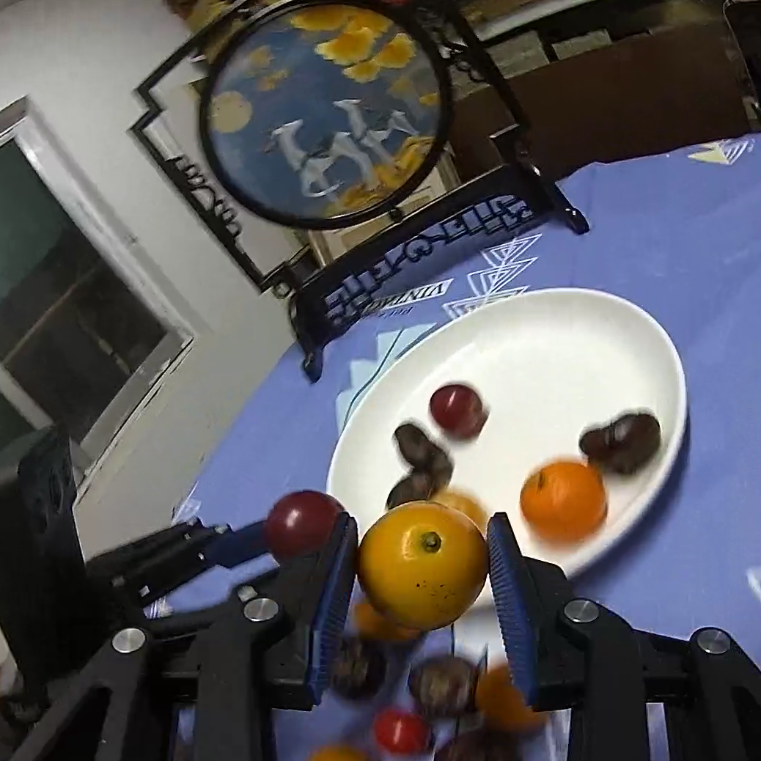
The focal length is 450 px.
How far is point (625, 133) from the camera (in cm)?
92.1
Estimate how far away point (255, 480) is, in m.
0.466
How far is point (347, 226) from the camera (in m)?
0.524
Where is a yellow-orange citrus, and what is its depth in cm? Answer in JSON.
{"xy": [423, 564], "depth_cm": 10.4}
